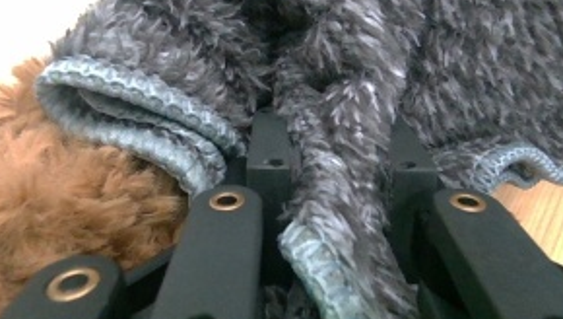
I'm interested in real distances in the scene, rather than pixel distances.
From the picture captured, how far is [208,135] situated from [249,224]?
0.038 metres

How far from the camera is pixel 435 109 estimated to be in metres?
0.117

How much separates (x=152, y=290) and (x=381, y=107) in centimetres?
5.9

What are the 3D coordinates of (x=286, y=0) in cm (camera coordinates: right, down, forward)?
(0.1, -3.8, 10.0)

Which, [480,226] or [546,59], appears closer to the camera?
[480,226]

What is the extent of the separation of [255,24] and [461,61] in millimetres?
57

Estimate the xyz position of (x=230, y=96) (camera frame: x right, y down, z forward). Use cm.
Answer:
(-1.3, -1.6, 11.0)

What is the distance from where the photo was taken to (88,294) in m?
0.060

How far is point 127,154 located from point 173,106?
1.7 centimetres

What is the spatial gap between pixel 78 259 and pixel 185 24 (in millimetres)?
61

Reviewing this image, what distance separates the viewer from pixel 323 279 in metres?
0.073

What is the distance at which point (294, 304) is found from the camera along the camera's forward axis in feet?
0.270

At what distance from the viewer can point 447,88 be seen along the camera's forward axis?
0.378ft

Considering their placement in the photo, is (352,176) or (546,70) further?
(546,70)

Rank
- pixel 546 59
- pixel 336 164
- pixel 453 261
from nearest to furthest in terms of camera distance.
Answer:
pixel 453 261, pixel 336 164, pixel 546 59

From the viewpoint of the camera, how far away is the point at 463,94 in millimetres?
115

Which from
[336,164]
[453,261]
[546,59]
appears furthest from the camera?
[546,59]

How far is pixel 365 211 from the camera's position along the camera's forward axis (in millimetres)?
85

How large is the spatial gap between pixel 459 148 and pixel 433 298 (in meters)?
0.055

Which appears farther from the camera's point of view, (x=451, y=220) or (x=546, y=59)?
(x=546, y=59)

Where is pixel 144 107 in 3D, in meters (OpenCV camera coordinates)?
(-0.032, -0.012, 0.100)

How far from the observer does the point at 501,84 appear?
0.113m

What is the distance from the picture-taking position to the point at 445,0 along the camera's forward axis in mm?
110
